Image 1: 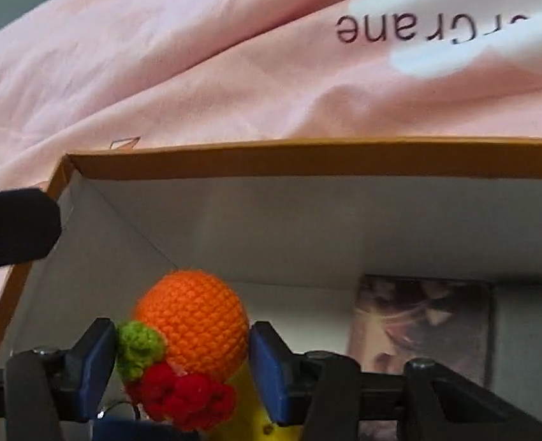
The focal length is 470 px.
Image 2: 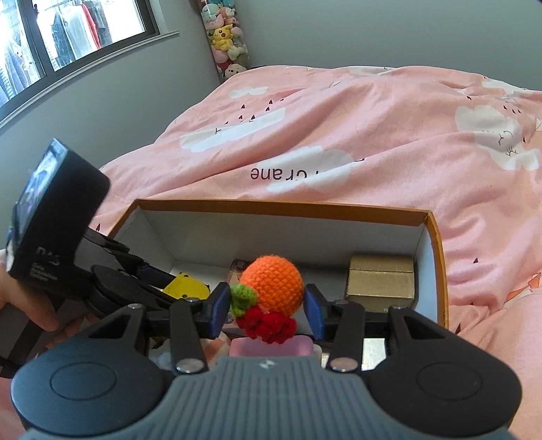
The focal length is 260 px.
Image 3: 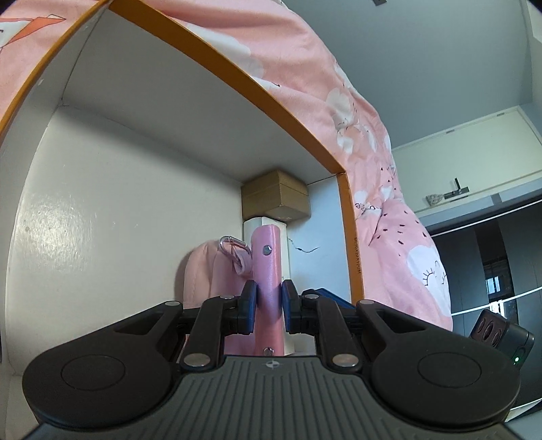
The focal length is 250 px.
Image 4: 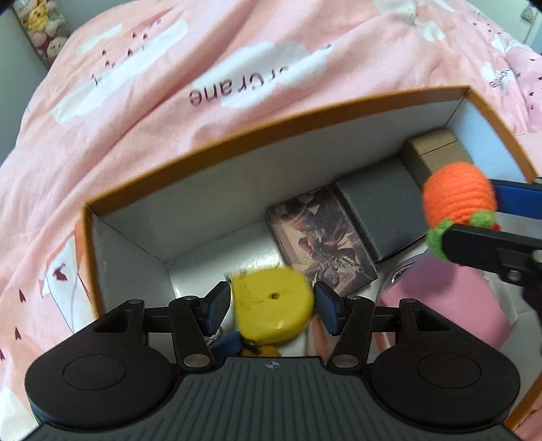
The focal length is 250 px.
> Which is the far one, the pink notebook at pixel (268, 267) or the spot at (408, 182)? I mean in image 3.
The spot at (408, 182).
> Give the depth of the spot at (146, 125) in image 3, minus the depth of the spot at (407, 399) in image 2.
0.149 metres.
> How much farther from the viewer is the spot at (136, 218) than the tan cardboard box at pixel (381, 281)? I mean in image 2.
0.067 metres.
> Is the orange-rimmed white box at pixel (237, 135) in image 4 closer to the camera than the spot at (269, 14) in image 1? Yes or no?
Yes.
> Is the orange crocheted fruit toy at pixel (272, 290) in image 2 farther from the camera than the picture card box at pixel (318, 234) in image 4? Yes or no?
No.
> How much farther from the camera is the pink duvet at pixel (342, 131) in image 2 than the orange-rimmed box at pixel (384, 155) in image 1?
0.231 metres.
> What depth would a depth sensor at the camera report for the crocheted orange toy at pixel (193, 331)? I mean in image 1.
0.126 metres.
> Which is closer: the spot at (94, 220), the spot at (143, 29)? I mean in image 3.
The spot at (143, 29).
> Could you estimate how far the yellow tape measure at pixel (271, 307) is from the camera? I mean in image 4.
0.133 metres.
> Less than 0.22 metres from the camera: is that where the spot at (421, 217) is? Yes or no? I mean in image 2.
Yes.
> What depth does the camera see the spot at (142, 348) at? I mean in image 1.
0.122 metres.
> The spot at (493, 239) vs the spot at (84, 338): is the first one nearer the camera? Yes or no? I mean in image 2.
No.
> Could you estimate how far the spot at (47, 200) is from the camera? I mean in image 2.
0.099 metres.
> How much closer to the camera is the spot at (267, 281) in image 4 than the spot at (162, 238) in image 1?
0.066 metres.
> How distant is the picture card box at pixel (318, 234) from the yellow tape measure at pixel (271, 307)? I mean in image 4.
0.077 metres.
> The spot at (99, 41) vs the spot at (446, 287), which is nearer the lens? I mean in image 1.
The spot at (446, 287).
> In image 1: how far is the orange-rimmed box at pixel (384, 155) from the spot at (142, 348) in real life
0.084 metres.
